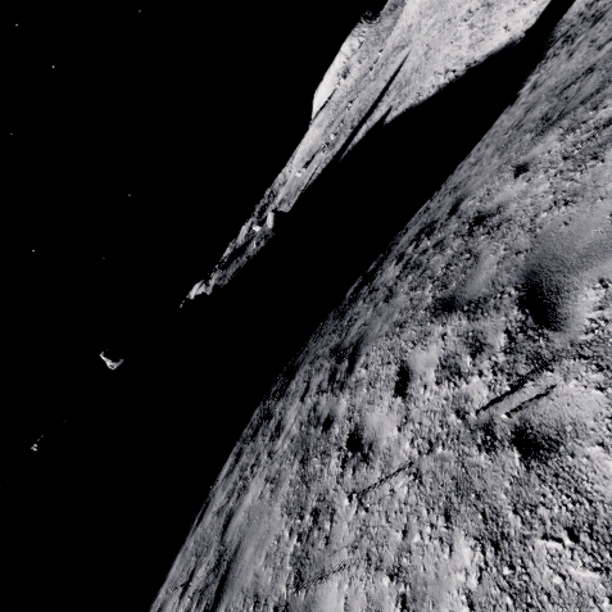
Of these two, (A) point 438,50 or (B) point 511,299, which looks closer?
(B) point 511,299

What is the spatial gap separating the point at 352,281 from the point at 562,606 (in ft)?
47.1

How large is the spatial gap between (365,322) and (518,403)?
5516 millimetres

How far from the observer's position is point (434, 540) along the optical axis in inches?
126

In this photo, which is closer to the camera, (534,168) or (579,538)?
(579,538)

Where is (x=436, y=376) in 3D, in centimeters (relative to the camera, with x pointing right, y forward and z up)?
(139, 457, -74)

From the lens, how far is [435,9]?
200 feet

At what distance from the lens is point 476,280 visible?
5256 mm

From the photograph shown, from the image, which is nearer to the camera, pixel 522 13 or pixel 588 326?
pixel 588 326

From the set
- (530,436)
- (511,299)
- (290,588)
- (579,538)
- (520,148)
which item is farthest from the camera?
(520,148)

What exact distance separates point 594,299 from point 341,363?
5.19m

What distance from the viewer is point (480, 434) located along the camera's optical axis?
3.26 m

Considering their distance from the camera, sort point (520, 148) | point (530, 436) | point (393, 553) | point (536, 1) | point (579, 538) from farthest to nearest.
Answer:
1. point (536, 1)
2. point (520, 148)
3. point (393, 553)
4. point (530, 436)
5. point (579, 538)

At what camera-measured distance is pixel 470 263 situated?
19.3 feet

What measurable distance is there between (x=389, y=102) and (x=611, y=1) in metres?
52.9

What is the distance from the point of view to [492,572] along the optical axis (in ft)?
8.64

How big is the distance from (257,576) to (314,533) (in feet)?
4.05

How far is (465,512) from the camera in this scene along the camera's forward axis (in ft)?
10.2

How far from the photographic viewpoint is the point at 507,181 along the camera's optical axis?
23.0 ft

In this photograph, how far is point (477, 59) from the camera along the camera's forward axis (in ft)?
109

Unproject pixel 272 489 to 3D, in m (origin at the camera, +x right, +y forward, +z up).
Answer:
(-0.57, 6.93, -3.02)

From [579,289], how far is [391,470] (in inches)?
92.7

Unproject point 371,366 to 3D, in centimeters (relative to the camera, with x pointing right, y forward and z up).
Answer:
(100, 652, -92)
